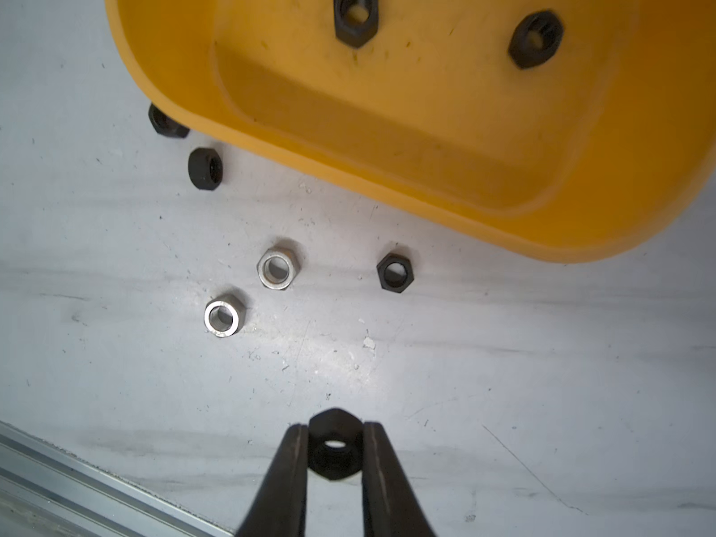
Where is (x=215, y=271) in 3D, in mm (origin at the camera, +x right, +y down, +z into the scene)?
(-97, 2, 196)

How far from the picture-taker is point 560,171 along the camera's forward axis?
0.182m

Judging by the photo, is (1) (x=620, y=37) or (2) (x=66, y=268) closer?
(1) (x=620, y=37)

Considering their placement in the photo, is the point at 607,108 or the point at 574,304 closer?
the point at 607,108

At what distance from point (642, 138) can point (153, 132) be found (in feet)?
0.864

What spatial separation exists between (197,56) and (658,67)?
0.758 feet

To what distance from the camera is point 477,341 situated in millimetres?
204

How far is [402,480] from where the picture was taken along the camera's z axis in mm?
71

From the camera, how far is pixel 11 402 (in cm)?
21.4

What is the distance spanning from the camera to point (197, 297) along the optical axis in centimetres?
20.0

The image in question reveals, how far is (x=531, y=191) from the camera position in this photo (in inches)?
7.26

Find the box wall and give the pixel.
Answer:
(334, 162)

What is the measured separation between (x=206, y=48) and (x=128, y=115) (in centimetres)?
6.6

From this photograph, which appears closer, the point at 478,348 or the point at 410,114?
the point at 410,114

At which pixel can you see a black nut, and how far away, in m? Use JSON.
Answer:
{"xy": [328, 463], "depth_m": 0.089}

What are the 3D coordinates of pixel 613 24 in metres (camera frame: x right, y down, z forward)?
(0.135, -0.121, 0.170)

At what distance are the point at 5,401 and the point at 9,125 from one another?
19.5 centimetres

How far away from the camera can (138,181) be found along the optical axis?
0.612ft

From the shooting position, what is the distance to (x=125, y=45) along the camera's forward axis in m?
0.113
